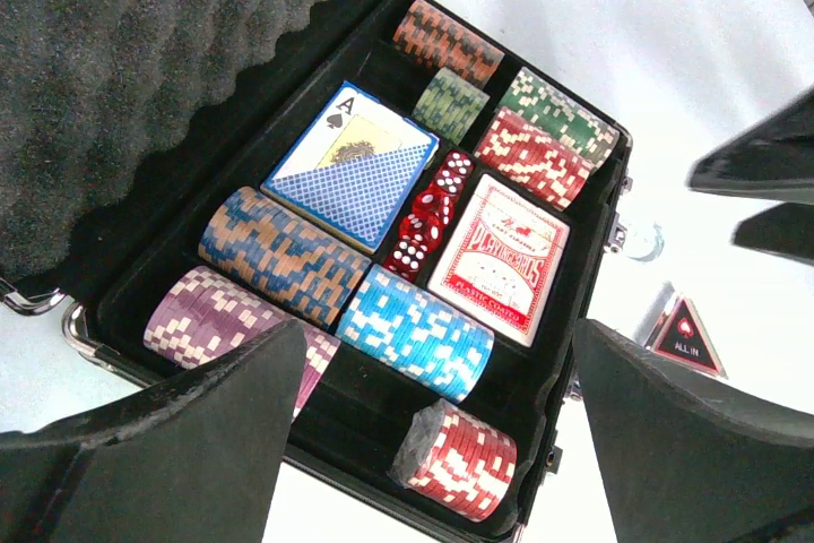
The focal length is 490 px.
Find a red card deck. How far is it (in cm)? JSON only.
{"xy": [501, 273], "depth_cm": 27.3}
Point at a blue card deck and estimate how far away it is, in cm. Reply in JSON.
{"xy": [356, 164], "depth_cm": 26.4}
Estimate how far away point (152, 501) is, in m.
0.072
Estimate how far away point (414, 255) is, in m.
0.256
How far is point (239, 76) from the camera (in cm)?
24.5
